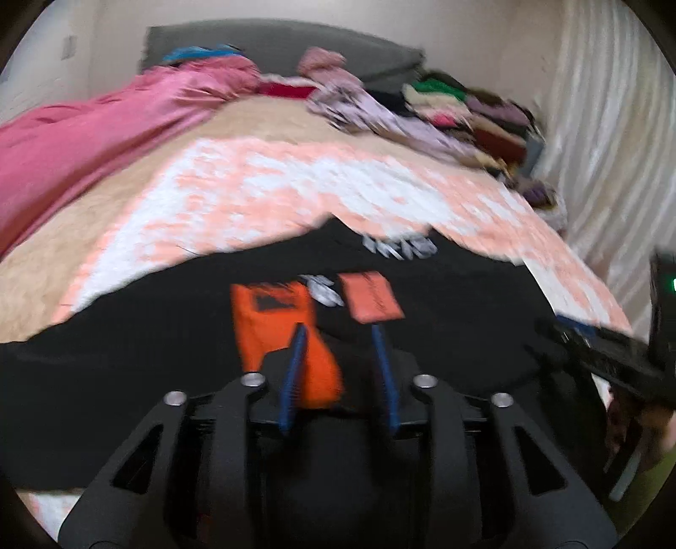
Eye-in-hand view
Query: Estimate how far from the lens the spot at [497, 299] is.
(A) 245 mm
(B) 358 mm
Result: A
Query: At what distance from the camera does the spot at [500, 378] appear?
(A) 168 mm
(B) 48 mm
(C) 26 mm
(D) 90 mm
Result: A
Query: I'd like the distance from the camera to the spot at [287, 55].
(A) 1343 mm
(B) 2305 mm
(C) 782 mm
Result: A
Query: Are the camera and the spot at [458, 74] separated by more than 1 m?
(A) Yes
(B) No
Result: A
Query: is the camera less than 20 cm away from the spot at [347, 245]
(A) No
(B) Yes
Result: A
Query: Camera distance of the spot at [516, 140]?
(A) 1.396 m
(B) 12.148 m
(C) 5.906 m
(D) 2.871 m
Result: A
